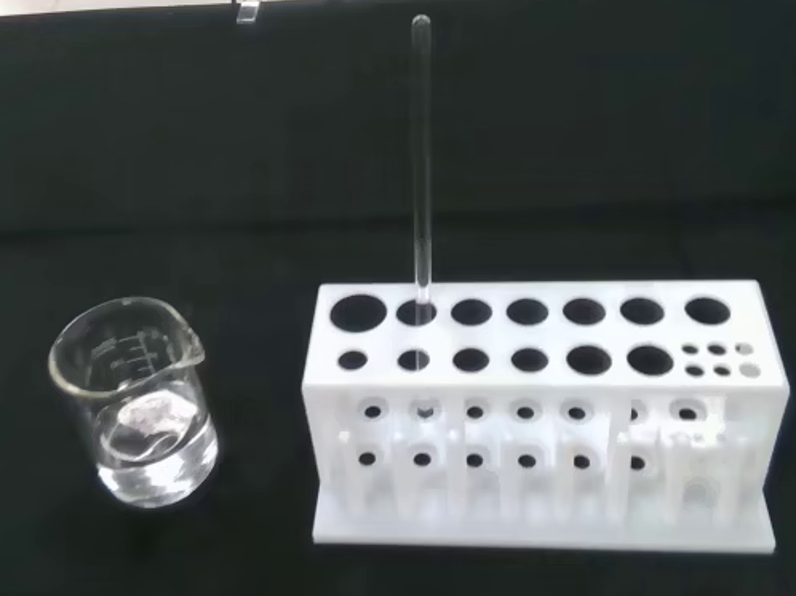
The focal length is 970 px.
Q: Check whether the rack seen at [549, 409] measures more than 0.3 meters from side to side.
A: no
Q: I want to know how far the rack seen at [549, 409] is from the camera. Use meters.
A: around 0.482 meters
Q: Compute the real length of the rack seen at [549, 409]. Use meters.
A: around 0.228 meters
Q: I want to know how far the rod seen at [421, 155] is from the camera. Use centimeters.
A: around 46.7 centimeters
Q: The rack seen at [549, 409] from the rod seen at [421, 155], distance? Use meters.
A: around 0.140 meters
